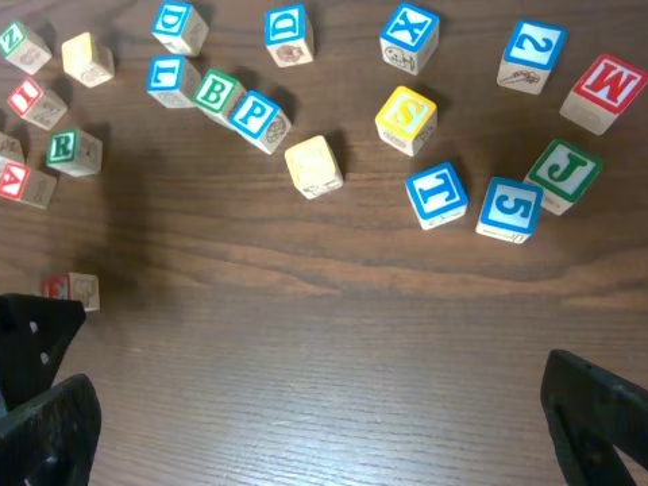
[INFO] the pale-yellow-topped wooden cube at pixel <87, 58> sideways distance from gripper: left: 19.1 centimetres
[INFO] the blue-framed cube at pixel <435, 188> sideways distance from gripper: right: 7.9 centimetres
[INFO] approach-axis distance from the gripper tips to the blue-framed cube at pixel <435, 188>: 18.9 centimetres
[INFO] the pale-yellow-topped wooden cube at pixel <87, 58> offset from the fingertips along pointing direction: 33.2 centimetres
